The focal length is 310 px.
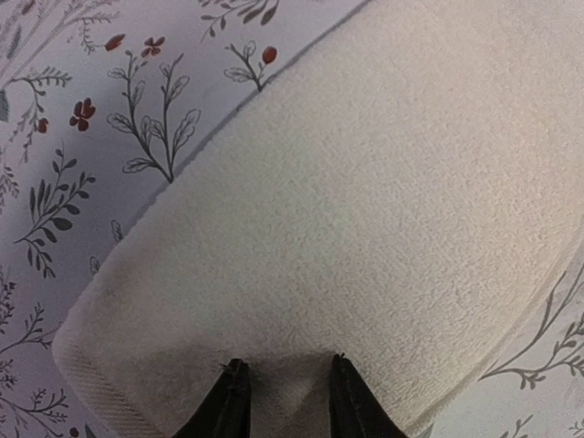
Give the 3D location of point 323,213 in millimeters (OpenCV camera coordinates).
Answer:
(10, 0, 95)

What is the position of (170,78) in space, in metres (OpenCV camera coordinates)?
(-0.049, -0.056, 0.114)

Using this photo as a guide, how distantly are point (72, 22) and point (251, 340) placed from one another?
195 millimetres

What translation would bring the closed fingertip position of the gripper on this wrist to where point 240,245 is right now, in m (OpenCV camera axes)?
(-0.015, -0.042, 0.001)

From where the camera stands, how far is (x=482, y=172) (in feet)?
0.299

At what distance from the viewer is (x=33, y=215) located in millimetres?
118

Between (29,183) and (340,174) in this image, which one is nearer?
(340,174)

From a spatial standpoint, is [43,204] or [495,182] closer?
[495,182]

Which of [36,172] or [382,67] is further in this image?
[36,172]

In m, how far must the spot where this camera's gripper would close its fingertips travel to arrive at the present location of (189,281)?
0.044

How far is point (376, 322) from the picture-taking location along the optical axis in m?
0.090

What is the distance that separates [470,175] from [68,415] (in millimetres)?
209

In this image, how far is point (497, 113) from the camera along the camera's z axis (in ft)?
0.303

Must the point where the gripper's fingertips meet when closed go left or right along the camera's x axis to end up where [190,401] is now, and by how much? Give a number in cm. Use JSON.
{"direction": "left", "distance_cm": 3.5}

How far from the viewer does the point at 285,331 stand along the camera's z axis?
9.1 centimetres

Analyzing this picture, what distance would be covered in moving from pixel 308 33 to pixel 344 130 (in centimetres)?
4.7

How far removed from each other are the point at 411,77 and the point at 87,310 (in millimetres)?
147

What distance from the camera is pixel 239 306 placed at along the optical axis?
9.3cm

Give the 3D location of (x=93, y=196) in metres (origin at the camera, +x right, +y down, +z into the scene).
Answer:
(-0.082, -0.008, 0.114)

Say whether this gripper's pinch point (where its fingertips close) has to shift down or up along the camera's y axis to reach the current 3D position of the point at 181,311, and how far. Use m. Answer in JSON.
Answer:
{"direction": "up", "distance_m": 0.020}

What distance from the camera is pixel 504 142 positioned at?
0.091 m

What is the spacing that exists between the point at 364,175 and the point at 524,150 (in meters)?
0.063

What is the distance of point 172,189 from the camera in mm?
102

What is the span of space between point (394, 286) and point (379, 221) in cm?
2.1

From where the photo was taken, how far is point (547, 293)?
0.087 meters
